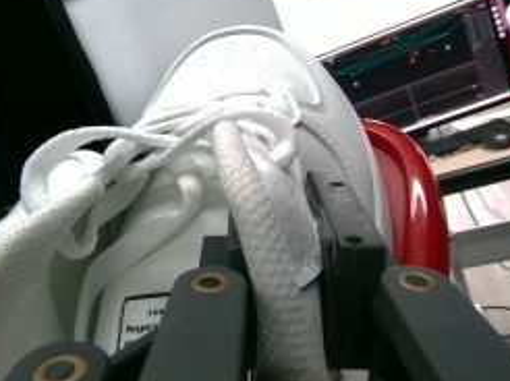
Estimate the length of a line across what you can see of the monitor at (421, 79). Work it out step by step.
Physical span ≈ 35.1 cm
Edges: (401, 24), (438, 123)
Span in the image = √((438 - 401)² + (123 - 24)²) = 106 px
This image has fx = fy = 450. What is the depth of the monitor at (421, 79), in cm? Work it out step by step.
Distance = focal length × physical span / span in the image = 450 × 35.1 / 106 = 149.0 cm
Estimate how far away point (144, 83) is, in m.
1.747
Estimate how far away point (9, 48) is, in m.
1.474
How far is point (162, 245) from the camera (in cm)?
12.7
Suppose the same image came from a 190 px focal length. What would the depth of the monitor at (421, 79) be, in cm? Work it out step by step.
Distance = focal length × physical span / span in the image = 190 × 35.1 / 106 = 62.9 cm
